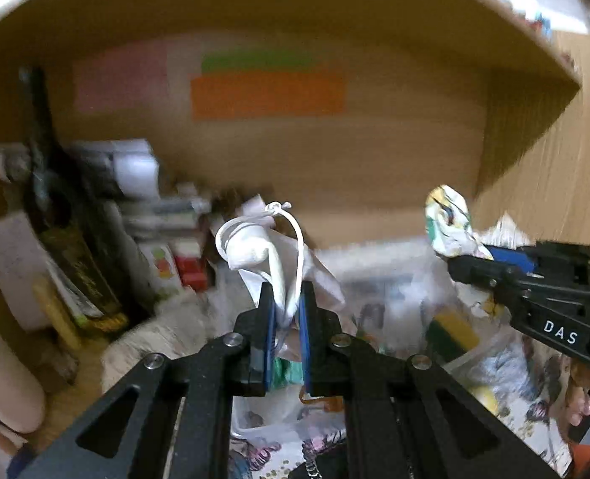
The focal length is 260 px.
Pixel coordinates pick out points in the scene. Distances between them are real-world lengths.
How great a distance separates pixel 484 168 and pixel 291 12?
1.461 ft

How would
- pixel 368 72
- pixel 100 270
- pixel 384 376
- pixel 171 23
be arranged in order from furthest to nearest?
pixel 368 72 > pixel 171 23 > pixel 100 270 > pixel 384 376

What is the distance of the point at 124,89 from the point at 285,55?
21.4 cm

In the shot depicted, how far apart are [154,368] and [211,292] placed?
0.655ft

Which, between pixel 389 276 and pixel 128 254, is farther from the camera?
pixel 389 276

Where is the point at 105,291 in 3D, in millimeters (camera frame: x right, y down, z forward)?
(-162, 47, 176)

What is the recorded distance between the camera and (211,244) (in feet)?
0.95

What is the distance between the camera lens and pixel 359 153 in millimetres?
358

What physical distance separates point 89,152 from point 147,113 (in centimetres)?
13.3

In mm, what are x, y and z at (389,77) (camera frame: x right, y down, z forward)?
(140, -232, 303)

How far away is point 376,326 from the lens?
10.40 inches

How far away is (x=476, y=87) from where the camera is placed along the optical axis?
325mm

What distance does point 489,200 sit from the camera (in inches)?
15.82

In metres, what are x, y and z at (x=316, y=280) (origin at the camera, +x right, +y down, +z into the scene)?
(0.012, 0.022, 0.140)

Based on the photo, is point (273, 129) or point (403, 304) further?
point (273, 129)

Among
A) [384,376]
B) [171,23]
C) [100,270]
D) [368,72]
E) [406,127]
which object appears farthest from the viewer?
[406,127]

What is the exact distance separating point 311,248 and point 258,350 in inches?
13.43

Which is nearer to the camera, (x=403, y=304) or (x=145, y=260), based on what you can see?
(x=145, y=260)

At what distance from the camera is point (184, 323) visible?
21.0 centimetres

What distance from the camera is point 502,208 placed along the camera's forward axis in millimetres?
371

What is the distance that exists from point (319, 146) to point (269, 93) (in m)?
0.10

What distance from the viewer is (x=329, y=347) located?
8.1 cm

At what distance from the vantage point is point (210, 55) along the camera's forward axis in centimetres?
24.7
